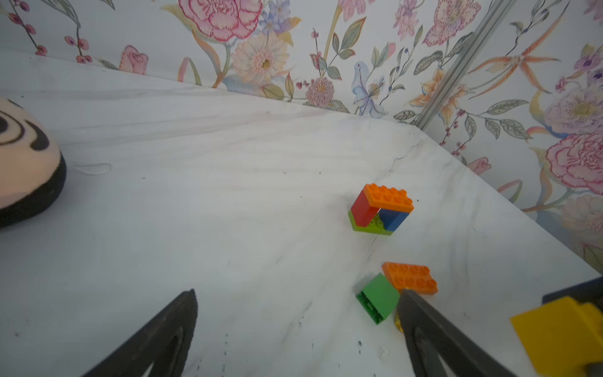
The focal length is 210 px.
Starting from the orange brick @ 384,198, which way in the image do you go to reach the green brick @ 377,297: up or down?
down
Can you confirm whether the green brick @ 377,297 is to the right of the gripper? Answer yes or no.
yes
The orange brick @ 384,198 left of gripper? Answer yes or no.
no
